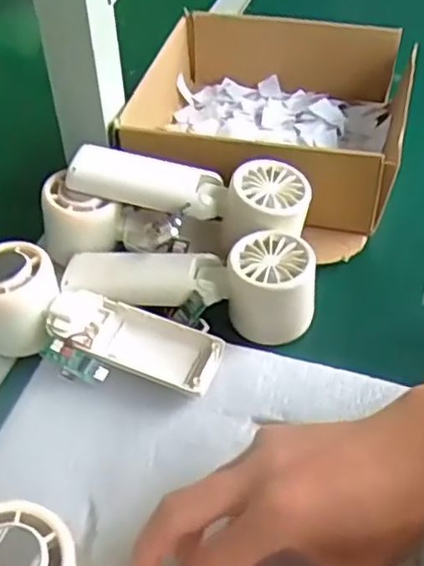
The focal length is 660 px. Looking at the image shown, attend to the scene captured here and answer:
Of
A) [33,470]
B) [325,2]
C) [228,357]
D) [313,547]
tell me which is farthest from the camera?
[325,2]

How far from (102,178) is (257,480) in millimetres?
244

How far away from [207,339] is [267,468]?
0.131 meters

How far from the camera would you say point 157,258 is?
0.447 m

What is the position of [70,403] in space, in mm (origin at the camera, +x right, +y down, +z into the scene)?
(-84, 72, 391)

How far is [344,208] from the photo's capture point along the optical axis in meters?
0.487

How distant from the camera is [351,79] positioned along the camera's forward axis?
0.648m

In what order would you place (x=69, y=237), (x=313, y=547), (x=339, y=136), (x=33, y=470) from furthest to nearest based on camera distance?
1. (x=339, y=136)
2. (x=69, y=237)
3. (x=33, y=470)
4. (x=313, y=547)

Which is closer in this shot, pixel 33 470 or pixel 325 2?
pixel 33 470

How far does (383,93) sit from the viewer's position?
663mm

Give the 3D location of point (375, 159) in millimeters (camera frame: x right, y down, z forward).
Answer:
(112, -84, 453)

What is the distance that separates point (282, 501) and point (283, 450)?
0.027 metres

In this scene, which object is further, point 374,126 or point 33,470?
point 374,126

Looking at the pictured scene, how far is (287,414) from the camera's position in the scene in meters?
0.389

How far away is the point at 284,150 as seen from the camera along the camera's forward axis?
46.0cm

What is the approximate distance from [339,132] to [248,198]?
0.587 feet

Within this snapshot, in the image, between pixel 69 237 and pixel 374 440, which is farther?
pixel 69 237

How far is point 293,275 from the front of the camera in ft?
1.328

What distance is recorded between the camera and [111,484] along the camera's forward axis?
0.361 m

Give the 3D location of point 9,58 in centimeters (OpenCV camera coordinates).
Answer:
(-25.1, -27.8, 81.5)

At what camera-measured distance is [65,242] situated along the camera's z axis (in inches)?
18.46

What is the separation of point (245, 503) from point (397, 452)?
0.068m

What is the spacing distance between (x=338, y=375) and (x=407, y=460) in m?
0.126
